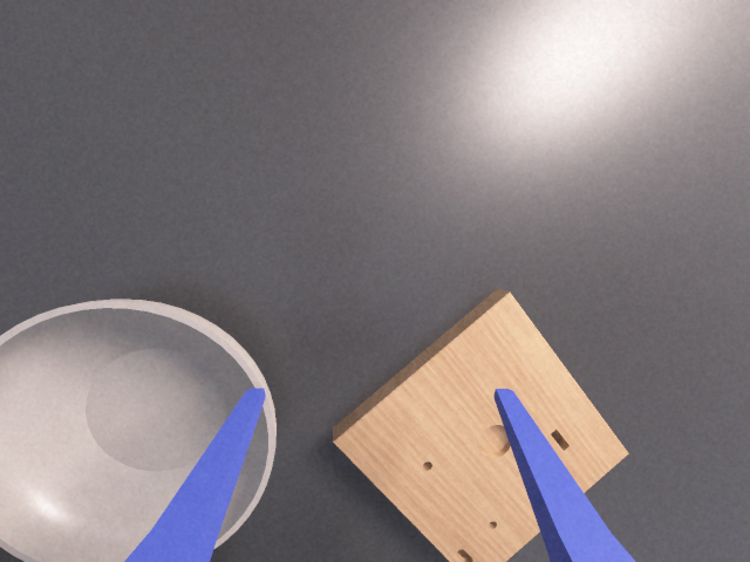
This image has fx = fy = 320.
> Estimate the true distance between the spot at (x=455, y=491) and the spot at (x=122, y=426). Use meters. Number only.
0.16
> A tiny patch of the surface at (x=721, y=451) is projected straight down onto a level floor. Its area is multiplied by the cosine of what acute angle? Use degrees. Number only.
0
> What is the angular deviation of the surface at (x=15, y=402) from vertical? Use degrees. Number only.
46
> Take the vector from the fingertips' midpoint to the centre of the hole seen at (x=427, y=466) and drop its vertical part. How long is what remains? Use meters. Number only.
0.06
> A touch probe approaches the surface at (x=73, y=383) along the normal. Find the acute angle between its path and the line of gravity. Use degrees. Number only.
24
